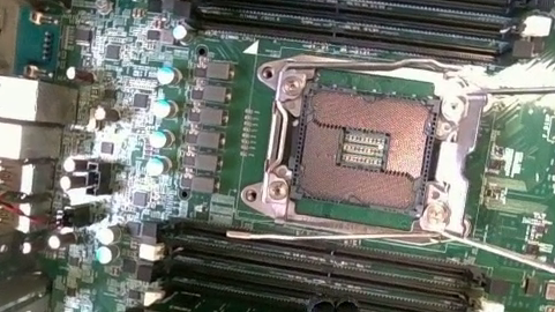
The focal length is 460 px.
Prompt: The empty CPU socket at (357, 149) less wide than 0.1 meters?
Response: Yes.

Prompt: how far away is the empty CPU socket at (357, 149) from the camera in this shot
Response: 0.201 meters.

